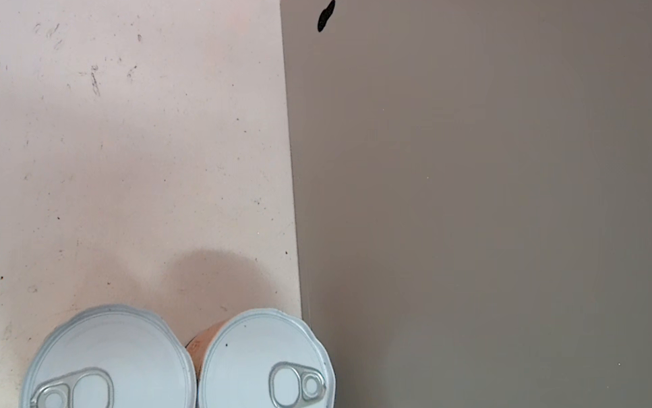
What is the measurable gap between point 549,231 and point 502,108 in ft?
0.17

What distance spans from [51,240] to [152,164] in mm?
81

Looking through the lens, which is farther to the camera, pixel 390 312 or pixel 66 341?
pixel 390 312

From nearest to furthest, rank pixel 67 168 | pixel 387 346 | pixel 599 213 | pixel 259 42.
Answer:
pixel 599 213, pixel 387 346, pixel 67 168, pixel 259 42

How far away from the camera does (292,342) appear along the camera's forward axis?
0.776 ft

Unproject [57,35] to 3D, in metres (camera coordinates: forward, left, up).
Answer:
(0.287, 0.186, 0.110)

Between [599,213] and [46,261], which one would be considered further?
[46,261]

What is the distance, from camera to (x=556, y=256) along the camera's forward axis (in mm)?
172

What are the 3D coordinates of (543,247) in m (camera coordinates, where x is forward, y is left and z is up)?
(0.176, -0.074, -0.014)

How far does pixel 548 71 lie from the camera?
184mm

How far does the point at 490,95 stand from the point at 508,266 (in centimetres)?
6.7

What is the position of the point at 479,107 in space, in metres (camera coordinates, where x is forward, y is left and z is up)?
(0.208, -0.062, 0.038)

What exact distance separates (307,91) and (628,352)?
0.810 feet

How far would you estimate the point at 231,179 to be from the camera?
321 millimetres

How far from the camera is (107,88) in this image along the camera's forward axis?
29.3 centimetres

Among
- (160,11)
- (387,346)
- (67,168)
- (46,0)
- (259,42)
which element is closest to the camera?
(387,346)

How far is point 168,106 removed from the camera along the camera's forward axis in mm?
313

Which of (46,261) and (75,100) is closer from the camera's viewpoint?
(46,261)

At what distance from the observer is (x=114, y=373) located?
0.609 feet

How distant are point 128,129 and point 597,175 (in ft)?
0.84

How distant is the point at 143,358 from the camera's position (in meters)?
0.19

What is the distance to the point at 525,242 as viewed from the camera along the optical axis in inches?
7.16

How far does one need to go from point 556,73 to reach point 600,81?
1.6 cm
